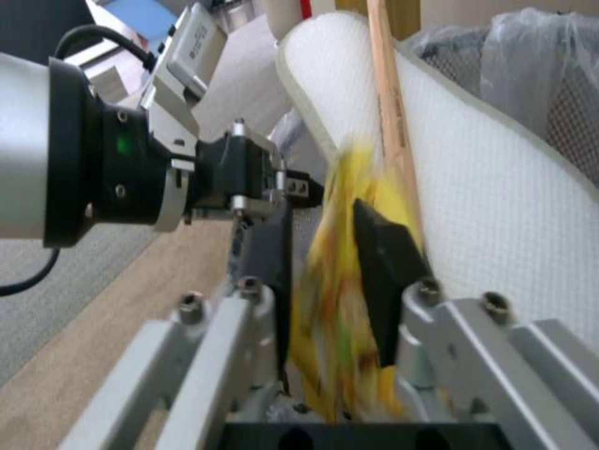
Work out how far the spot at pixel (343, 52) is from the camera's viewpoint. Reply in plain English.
The camera sees the spot at pixel (343, 52) at a depth of 0.199 m.
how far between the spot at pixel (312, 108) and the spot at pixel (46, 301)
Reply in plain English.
Measured point to point, the spot at pixel (312, 108) and the spot at pixel (46, 301) are 1.084 m apart.
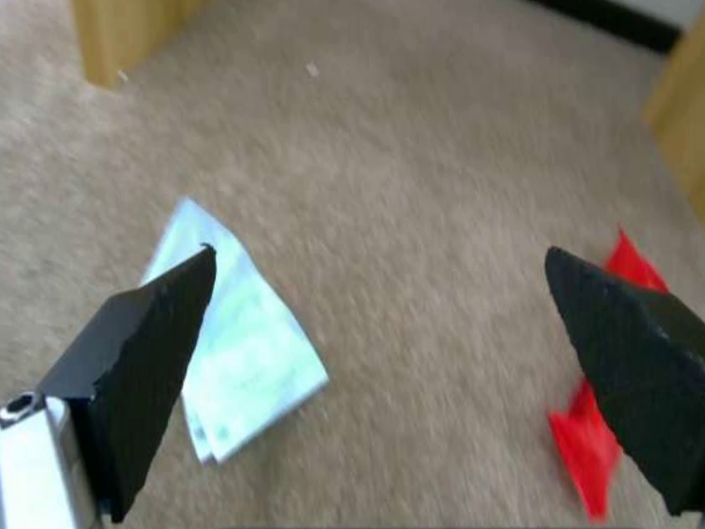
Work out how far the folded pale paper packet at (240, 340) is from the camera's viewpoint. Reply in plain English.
The camera sees the folded pale paper packet at (240, 340) at a depth of 0.266 m.
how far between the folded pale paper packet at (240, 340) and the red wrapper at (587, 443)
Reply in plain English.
Measured point to point, the folded pale paper packet at (240, 340) and the red wrapper at (587, 443) are 0.233 m apart.
